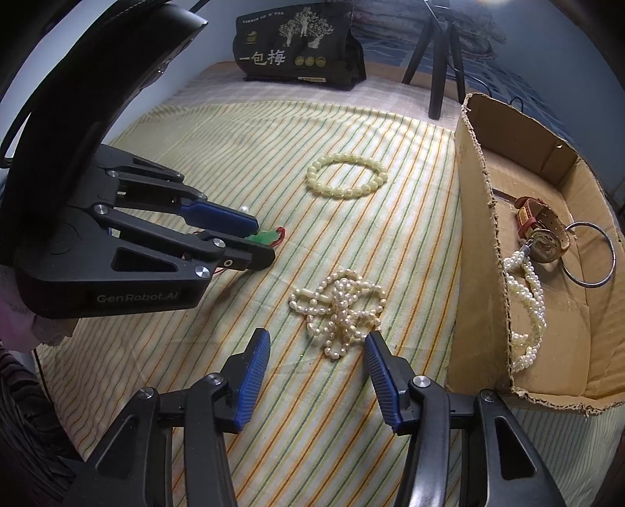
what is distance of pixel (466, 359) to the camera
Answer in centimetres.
It's 9.1 centimetres away.
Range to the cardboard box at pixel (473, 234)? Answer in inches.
Close to 4.5 inches.
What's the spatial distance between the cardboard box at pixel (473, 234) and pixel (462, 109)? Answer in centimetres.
Straight line: 11.0 centimetres.
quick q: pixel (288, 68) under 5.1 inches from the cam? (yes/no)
no
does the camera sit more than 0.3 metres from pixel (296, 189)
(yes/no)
no
